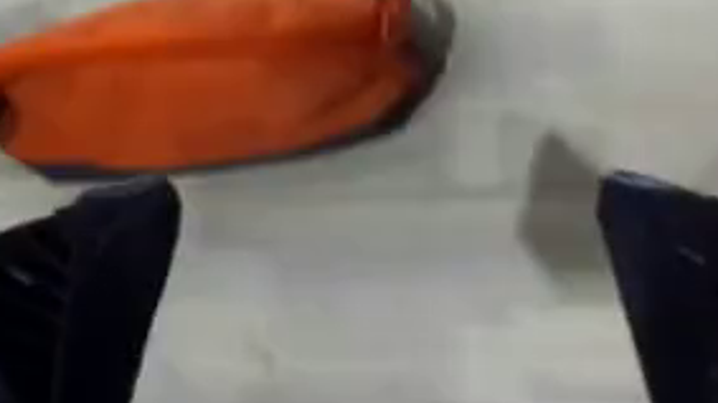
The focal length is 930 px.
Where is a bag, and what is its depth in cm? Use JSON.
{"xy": [244, 72], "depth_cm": 37.8}
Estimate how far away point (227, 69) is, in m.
0.380
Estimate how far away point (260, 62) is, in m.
0.375
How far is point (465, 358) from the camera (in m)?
0.419
